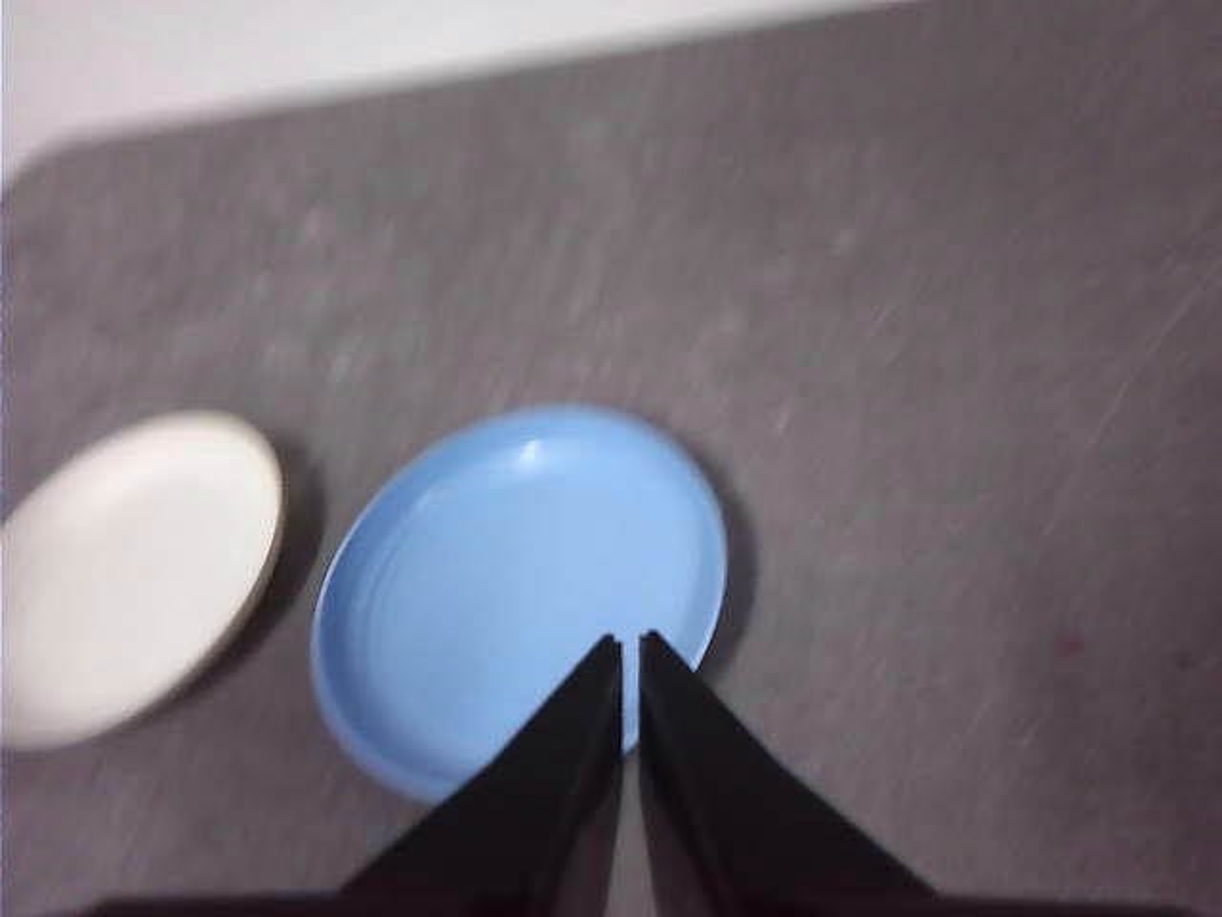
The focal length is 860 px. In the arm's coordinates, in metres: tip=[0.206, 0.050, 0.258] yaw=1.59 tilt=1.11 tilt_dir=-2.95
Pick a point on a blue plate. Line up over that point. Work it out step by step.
Blue plate: at (545, 530)
Where the gripper would land: below the picture
Offset right in the picture ≈ -0.116 m
Offset up in the picture ≈ 0.197 m
Picture right, in the arm's axes = (cos(yaw), sin(yaw)) = (cos(1.59), sin(1.59)) = (-0.019, 1.000)
Picture up, in the arm's axes = (-sin(yaw), cos(yaw)) = (-1.000, -0.019)
Move = offset right · picture right + offset up · picture up = -0.116 · (-0.019, 1.000) + 0.197 · (-1.000, -0.019) = (-0.195, -0.120) m
Target = tip + move = (0.206, 0.050) + (-0.195, -0.120) = (0.011, -0.070) m
Length of the move = √((-0.195)² + (-0.120)²) = 0.229 m
Already lined up (within 0.02 m)? 0.229 ≥ 0.02, so no
